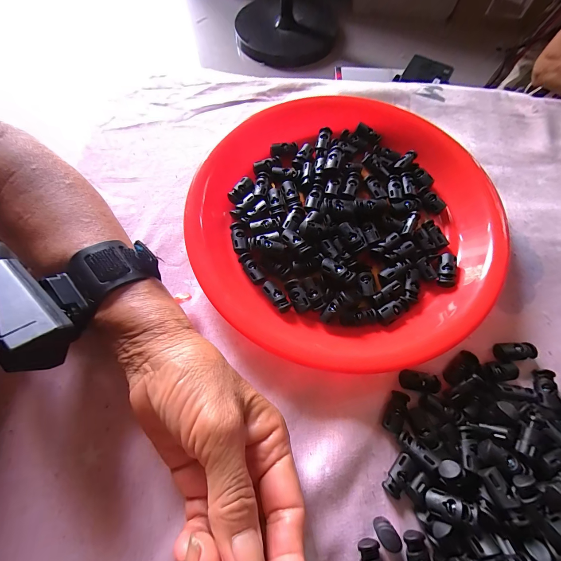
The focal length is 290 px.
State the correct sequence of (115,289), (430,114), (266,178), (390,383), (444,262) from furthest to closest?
(430,114) > (266,178) > (444,262) > (390,383) > (115,289)

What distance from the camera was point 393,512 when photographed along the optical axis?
0.618ft

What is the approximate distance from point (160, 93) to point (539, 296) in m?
0.418

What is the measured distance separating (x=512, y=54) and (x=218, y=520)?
2.861 ft

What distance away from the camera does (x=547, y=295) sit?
9.46 inches

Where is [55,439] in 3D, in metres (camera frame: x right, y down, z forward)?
(-0.157, 0.111, 0.200)

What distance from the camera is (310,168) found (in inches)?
10.58

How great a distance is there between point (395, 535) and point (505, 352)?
152mm

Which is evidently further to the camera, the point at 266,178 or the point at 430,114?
the point at 430,114

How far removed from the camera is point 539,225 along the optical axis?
0.852 feet

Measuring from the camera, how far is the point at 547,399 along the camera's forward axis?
20.8 cm

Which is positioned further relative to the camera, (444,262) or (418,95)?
(418,95)

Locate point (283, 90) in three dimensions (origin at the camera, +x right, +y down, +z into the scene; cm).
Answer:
(0.4, -21.2, 32.1)

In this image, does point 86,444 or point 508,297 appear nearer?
point 86,444

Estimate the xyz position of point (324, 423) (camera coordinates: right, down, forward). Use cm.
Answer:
(3.1, 10.2, 20.5)

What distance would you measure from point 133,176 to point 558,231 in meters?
0.401

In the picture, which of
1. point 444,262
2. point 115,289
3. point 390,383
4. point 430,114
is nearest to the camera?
point 115,289

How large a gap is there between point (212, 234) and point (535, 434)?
26.4 centimetres

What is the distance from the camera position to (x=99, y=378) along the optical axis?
0.699 ft

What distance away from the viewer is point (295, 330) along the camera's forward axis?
0.216m

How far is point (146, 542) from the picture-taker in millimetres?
180

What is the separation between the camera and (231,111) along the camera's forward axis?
0.315 metres

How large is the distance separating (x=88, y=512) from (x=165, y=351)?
124 mm
